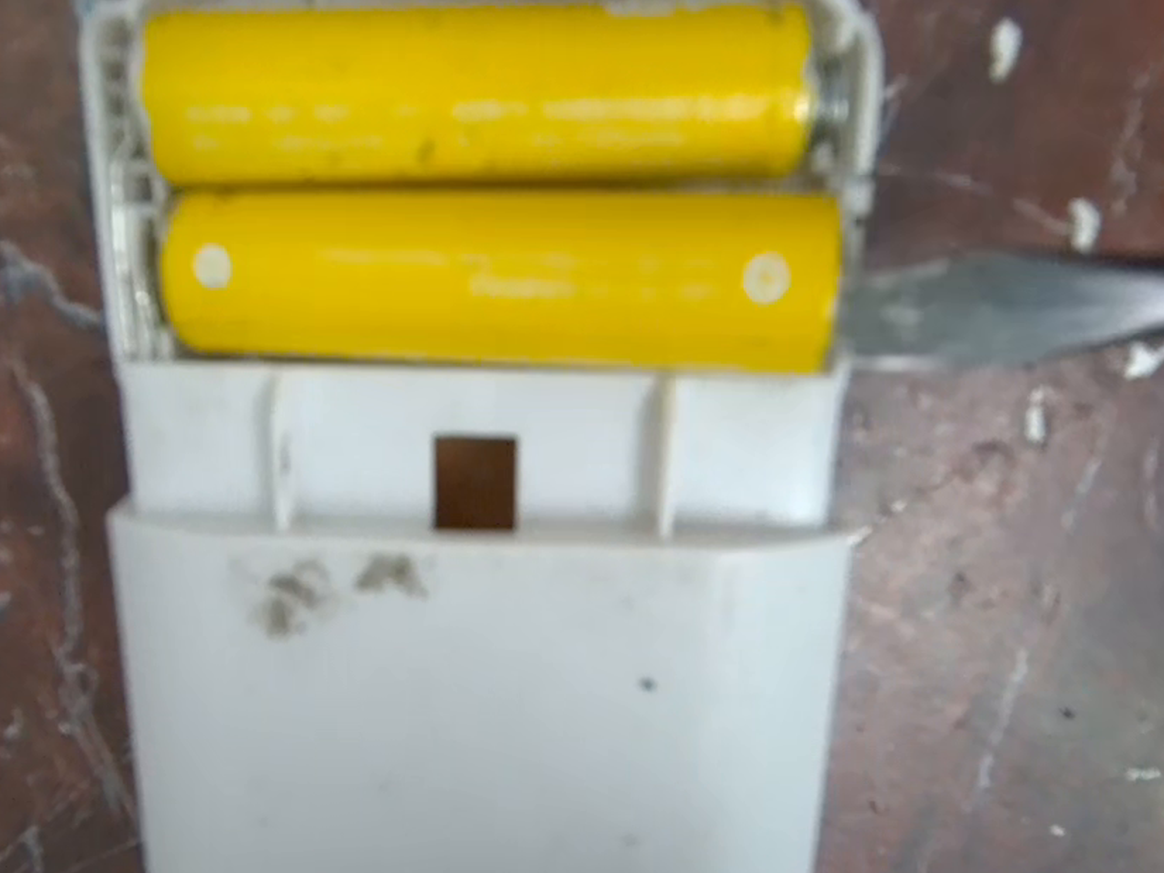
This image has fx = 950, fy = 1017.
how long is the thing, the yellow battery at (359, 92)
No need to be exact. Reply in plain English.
Maybe 43 millimetres.
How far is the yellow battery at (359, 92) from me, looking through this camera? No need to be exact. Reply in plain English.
Around 60 millimetres.
